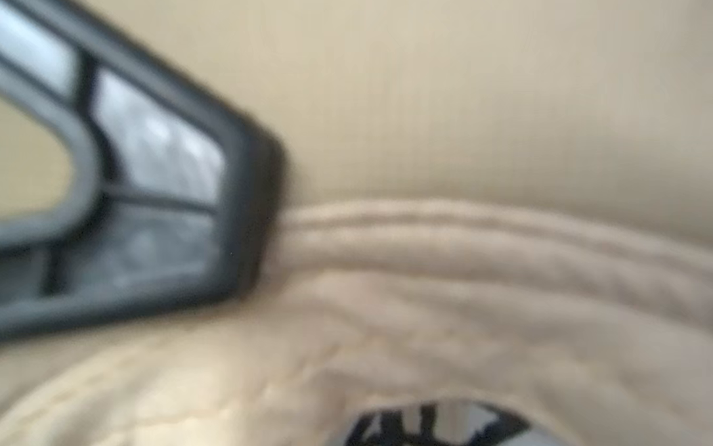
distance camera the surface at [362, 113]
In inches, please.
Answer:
2.0 inches
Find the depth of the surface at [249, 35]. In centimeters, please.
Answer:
5.1 centimeters
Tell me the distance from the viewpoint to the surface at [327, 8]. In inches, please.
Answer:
2.1 inches
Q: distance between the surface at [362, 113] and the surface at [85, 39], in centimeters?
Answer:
3.0 centimeters
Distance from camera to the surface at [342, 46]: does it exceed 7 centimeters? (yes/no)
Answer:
no
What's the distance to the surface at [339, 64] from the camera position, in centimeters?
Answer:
5.2 centimeters
